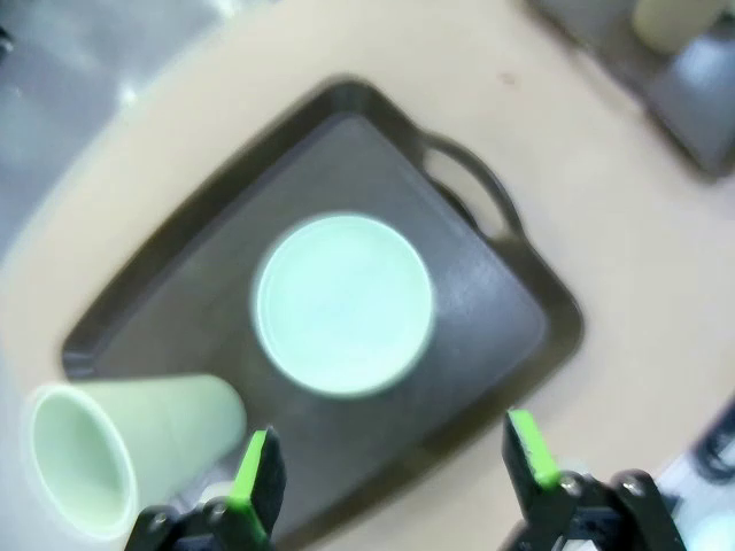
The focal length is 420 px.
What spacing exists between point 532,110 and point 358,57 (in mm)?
159

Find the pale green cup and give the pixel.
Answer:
[115,454]

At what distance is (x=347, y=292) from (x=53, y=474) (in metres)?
0.224

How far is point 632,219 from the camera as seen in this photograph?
0.290 meters

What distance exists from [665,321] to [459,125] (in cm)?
23.6

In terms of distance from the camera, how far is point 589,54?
0.306 m

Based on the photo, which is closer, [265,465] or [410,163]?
[265,465]

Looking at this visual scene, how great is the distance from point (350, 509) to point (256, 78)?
0.381 m

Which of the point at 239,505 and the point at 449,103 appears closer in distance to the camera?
the point at 239,505

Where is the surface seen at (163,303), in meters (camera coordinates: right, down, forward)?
(-0.179, 0.019, 0.337)

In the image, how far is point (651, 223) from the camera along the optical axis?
0.287 metres

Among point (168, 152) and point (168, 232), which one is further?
point (168, 152)

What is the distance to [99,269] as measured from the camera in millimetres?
355

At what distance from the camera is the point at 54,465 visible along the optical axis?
0.176 meters

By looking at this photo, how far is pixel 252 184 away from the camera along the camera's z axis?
0.334 m

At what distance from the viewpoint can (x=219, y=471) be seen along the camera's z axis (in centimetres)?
31.7

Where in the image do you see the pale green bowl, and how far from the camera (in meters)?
[342,304], 0.276 meters

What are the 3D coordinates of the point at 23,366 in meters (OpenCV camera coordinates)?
(-0.406, 0.100, 0.365)

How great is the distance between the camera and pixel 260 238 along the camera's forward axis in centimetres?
32.8
